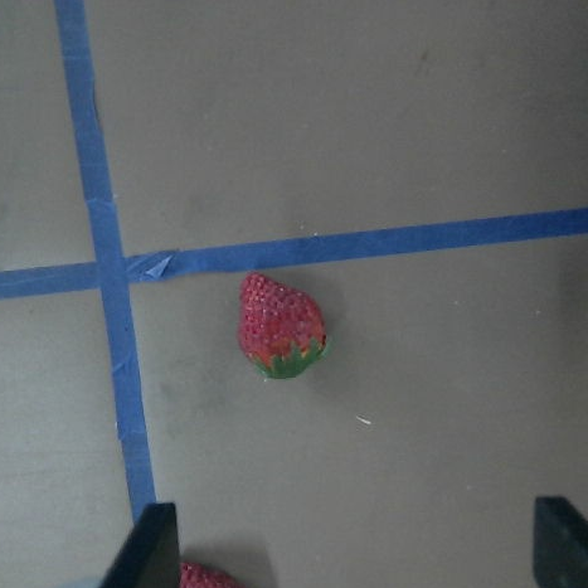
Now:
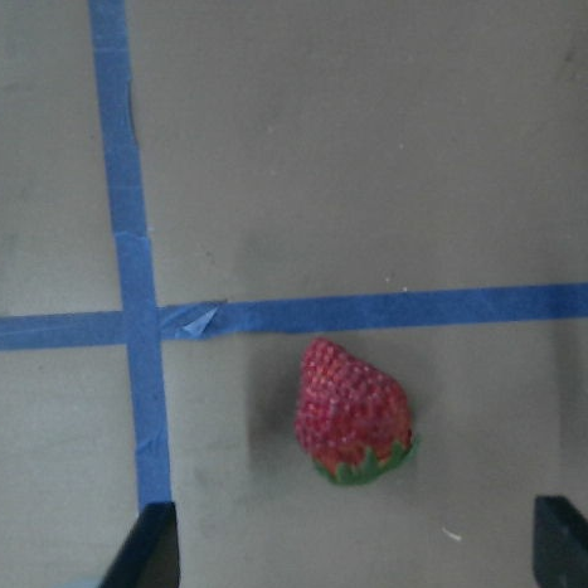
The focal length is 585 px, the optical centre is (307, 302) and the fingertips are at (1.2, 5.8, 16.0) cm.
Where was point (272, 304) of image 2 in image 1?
[215, 250]
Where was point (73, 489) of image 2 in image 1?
[62, 408]
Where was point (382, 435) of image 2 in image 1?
[302, 333]
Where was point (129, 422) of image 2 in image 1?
[105, 350]
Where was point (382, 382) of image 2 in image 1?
[300, 296]
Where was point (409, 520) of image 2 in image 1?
[330, 411]
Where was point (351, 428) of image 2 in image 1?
[280, 328]
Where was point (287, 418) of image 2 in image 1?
[231, 337]
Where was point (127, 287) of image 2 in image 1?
[99, 243]
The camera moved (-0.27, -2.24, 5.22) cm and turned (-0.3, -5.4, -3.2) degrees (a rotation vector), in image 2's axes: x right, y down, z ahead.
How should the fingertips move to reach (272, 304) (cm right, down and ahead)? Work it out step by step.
In image 1: (215, 250)
Lens distortion: small
Corrected for the turn = (215, 250) rotated by (0.3, 5.4, 3.2) degrees = (274, 244)
Shift in y = 244 - 304 = -60 px
Pixels from centre = 244 - 302 = -58 px
Depth = (focal length * move down - pixels from centre * move ahead) / shift = (585 * (-2.24) - (-58) * 5.22) / (-60) = (-1310.4 - (-302.76)) / (-60) = -1007.64 / (-60) = 16.8 cm
Right of the camera = (x - centre x) * depth / focal length = (272 - 307) * 16.8 / 585 = -1.0 cm
Down from the camera = (y - centre y) * depth / focal length = (304 - 302) * 16.8 / 585 = 0.1 cm
Offset = (right, down, depth) - fingertips = (-1.0, 0.1, 16.8) - (1.2, 5.8, 16.0) = (-2.2, -5.7, 0.8) cm
Between the fingers? no
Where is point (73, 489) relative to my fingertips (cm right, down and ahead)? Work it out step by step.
In image 1: (62, 408)
Lens distortion: small
Corrected for the turn = (62, 408) rotated by (0.3, 5.4, 3.2) degrees = (120, 389)
Shift in y = 389 - 489 = -100 px
Pixels from centre = 389 - 302 = 87 px
Depth = (focal length * move down - pixels from centre * move ahead) / shift = (585 * (-2.24) - 87 * 5.22) / (-100) = (-1310.4 - 454.14) / (-100) = -1764.54 / (-100) = 17.6 cm
Right of the camera = (x - centre x) * depth / focal length = (73 - 307) * 17.6 / 585 = -7.0 cm
Down from the camera = (y - centre y) * depth / focal length = (489 - 302) * 17.6 / 585 = 5.6 cm
Offset = (right, down, depth) - fingertips = (-7.0, 5.6, 17.6) - (1.2, 5.8, 16.0) = (-8.2, -0.2, 1.6) cm
Between the fingers? no
